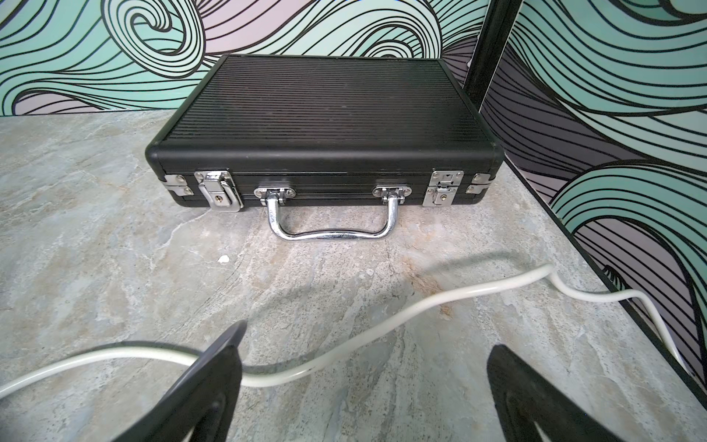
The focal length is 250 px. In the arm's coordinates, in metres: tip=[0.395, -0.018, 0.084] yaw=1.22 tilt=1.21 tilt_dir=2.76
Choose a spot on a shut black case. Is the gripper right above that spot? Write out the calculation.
Shut black case: pixel (325, 114)
Spot straight below the gripper: (352, 401)
Gap right in the image ≈ -0.036 m
Gap up in the image ≈ 0.212 m
Image right, in the arm's axes = (cos(yaw), sin(yaw)) = (cos(1.22), sin(1.22)) = (0.344, 0.939)
Image up, in the arm's axes = (-sin(yaw), cos(yaw)) = (-0.939, 0.344)
Move = gap right × image right + gap up × image up = -0.036 × (0.344, 0.939) + 0.212 × (-0.939, 0.344) = (-0.211, 0.039) m
New position = tip + move = (0.395, -0.018) + (-0.211, 0.039) = (0.184, 0.021) m
Length of the move = √((-0.211)² + 0.039²) = 0.215 m
Lined up (within 0.02 m)? 0.215 ≥ 0.02, so no
